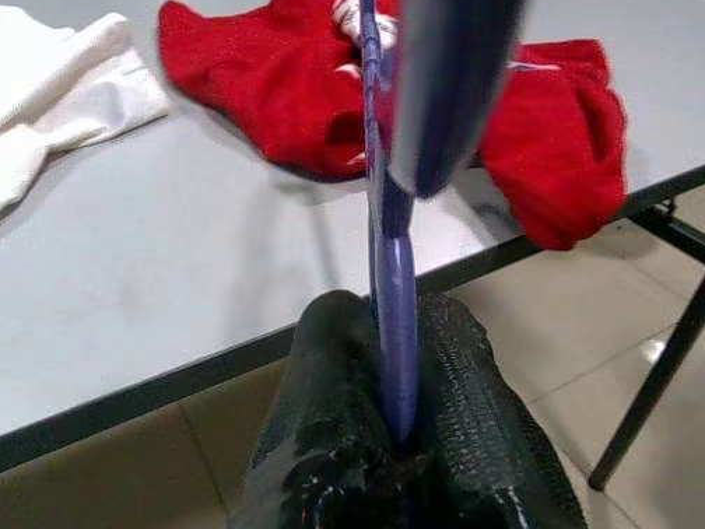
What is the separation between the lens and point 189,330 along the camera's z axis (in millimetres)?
198

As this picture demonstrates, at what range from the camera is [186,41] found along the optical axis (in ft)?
1.227

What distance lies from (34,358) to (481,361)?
0.172 meters

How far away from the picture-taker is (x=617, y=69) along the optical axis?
1.348 ft

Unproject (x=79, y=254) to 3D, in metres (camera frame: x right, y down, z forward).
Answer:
(-0.112, -0.004, 0.227)

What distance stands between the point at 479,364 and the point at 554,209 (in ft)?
0.590

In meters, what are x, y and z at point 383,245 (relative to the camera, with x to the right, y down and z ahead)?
(0.004, -0.002, 0.070)

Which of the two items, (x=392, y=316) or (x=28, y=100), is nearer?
(x=392, y=316)

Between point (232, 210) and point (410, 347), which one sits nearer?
point (410, 347)

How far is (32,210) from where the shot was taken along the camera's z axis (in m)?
0.251

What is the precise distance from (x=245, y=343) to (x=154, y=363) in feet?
0.101

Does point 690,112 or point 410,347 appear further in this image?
point 690,112

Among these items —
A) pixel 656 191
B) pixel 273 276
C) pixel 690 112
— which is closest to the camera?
pixel 273 276

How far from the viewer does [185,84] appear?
0.336 m

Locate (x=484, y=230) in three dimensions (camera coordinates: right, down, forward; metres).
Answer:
(0.059, -0.015, 0.253)

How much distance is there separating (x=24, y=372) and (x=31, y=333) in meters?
0.017

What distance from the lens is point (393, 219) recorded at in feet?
0.224

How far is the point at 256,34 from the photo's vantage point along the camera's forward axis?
1.273 feet

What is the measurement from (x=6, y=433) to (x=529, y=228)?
0.205 metres

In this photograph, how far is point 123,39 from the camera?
0.347m

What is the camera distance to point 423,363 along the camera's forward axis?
2.78 inches

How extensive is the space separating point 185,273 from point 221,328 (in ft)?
0.111

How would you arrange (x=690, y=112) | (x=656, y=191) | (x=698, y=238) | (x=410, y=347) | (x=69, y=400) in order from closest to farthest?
1. (x=410, y=347)
2. (x=69, y=400)
3. (x=656, y=191)
4. (x=690, y=112)
5. (x=698, y=238)
